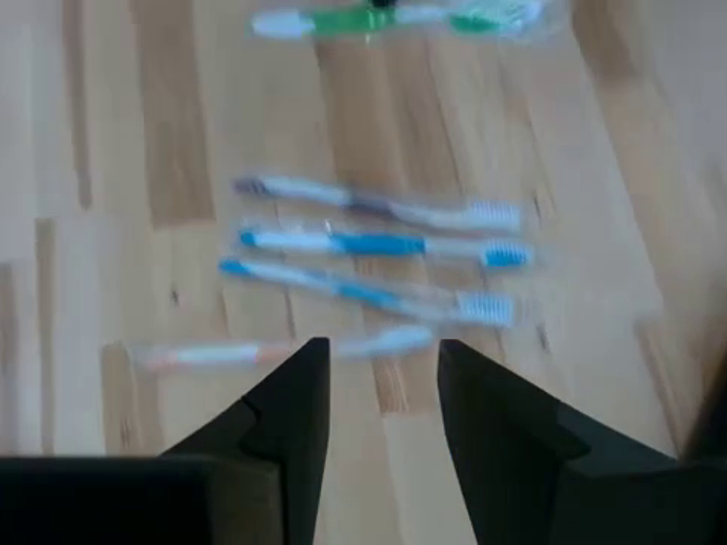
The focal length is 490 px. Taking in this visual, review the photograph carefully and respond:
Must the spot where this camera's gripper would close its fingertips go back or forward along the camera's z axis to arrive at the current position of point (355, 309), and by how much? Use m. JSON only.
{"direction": "forward", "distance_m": 0.201}

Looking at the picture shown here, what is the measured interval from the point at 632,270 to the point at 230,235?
25.3 cm

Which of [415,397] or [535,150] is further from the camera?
[535,150]

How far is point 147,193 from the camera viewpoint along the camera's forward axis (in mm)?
340

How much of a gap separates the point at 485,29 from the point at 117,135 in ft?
0.902

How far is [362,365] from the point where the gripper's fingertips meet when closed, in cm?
19.8

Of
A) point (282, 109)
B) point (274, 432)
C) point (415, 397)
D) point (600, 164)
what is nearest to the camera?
point (274, 432)

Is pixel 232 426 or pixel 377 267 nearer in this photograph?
pixel 232 426

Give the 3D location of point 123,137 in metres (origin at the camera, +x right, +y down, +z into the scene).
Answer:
(-0.176, -0.100, 0.352)

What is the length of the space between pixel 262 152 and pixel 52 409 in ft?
0.729

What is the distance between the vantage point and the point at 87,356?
0.318 m

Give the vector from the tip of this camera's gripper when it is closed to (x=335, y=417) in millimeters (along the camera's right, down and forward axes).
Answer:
(-22, 69, 188)

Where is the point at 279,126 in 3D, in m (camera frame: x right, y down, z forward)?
(-0.059, -0.103, 0.343)

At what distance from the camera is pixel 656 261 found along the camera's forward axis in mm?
303

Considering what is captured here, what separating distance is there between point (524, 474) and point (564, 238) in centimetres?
26.9

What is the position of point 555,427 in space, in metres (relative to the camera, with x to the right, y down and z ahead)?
(0.026, 0.021, 0.067)

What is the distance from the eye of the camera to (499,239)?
1.028ft

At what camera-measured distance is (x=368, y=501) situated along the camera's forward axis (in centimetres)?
28.6

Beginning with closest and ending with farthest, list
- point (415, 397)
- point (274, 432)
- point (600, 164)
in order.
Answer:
1. point (274, 432)
2. point (415, 397)
3. point (600, 164)

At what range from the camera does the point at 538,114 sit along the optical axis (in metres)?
0.330

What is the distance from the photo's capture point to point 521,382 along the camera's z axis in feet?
0.274

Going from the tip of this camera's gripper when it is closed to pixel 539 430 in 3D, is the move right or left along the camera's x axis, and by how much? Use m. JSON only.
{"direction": "right", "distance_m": 0.019}

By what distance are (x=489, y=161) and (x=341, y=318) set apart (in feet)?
0.462

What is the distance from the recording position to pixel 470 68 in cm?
34.1

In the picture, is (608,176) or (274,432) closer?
(274,432)

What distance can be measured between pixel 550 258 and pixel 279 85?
0.219 meters

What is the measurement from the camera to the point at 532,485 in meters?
0.065
